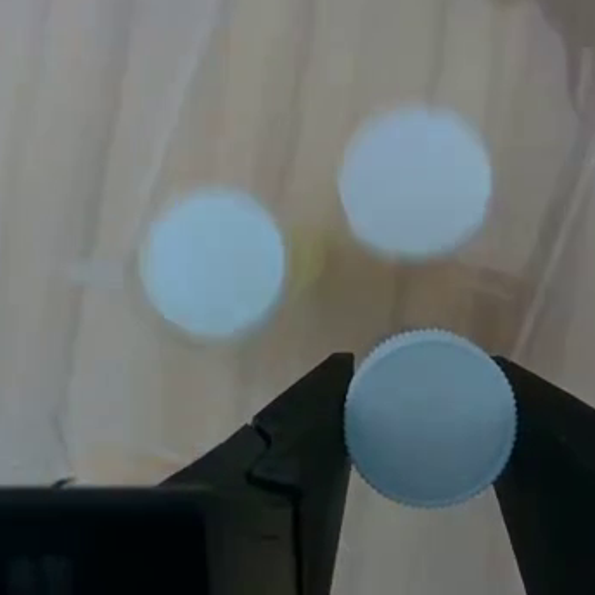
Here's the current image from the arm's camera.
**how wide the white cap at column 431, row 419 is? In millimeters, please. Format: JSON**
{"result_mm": 23}

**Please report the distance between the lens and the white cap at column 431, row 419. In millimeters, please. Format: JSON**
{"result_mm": 75}

